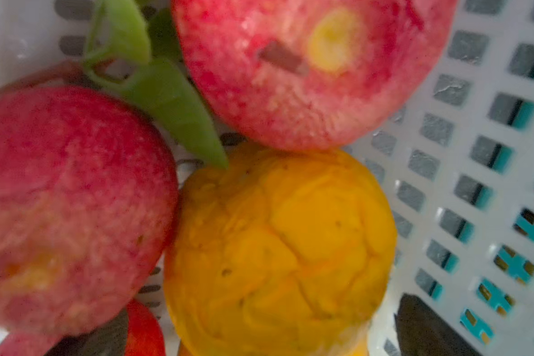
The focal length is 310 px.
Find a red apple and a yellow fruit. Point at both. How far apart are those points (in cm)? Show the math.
Red apple: at (50, 201), depth ≈ 5.6 cm
Yellow fruit: at (279, 256), depth ≈ 6.7 cm
Difference across the image ≈ 4.5 cm
Depth difference = 6.7 - 5.6 = 1.1 cm
Straight-line distance = √(difference across the image² + depth difference²) = √(4.5² + 1.1²) = 4.6 cm
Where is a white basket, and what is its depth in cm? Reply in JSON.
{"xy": [454, 136], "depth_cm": 8.0}
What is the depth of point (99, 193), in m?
0.061
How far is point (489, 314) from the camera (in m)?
0.078
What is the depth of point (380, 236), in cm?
7.4
